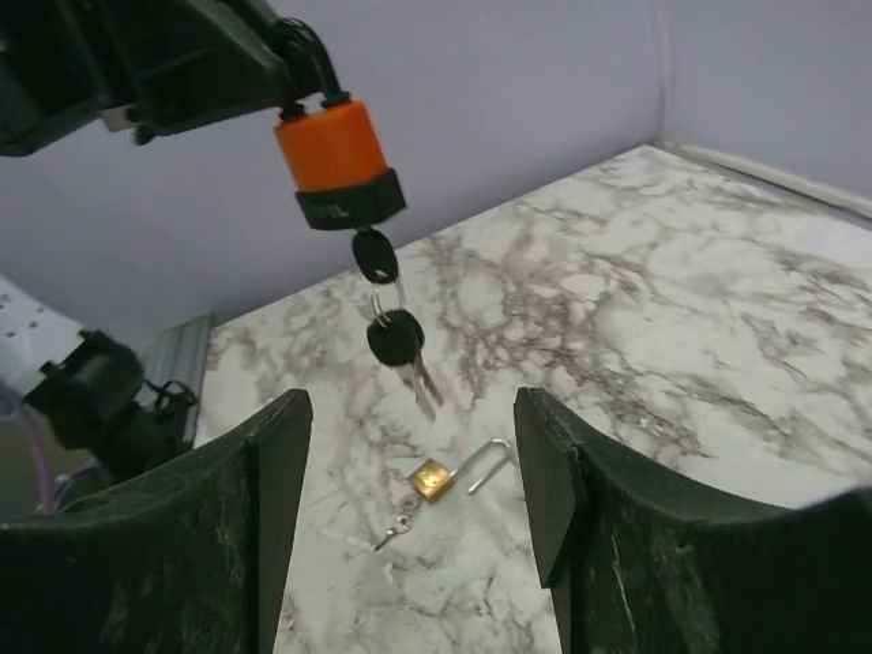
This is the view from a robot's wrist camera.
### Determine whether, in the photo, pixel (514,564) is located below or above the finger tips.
Pixel (514,564) appears below the finger tips in the photo.

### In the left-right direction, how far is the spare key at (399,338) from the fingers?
Maybe 9 millimeters left.

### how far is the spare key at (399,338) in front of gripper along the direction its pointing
63 millimeters from the fingertips.

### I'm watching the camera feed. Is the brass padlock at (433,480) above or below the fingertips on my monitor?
In the shot, the brass padlock at (433,480) is below the fingertips.

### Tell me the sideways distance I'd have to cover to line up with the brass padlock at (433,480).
Around 5 millimeters right.

